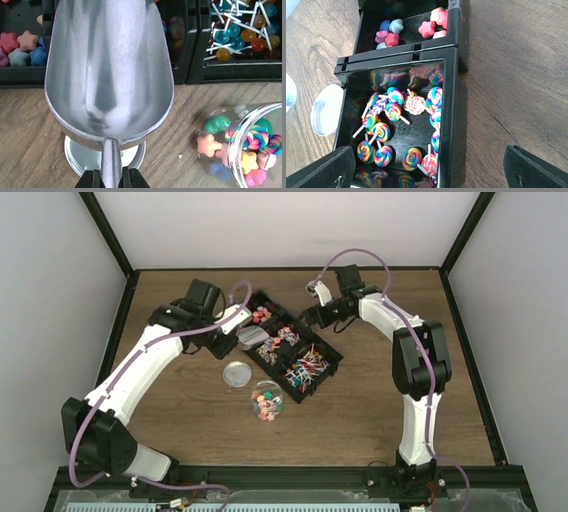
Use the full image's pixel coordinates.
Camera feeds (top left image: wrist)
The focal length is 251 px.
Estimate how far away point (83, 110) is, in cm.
10.8
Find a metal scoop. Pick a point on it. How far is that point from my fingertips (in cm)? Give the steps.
Where the fingertips would meet: pixel (111, 183), depth ≈ 9.5 cm
Metal scoop: pixel (108, 65), depth ≈ 11.8 cm
Forward = object depth − fingertip depth = 11.8 − 9.5 = 2.3 cm
Right of the fingertips ≈ -0.2 cm
Down from the fingertips ≈ -4.7 cm
Total distance = √(forward² + right² + down²) = √(2.3² + (-0.2)² + (-4.7)²) = 5.2 cm
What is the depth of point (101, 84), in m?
0.11
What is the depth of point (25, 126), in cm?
28.5
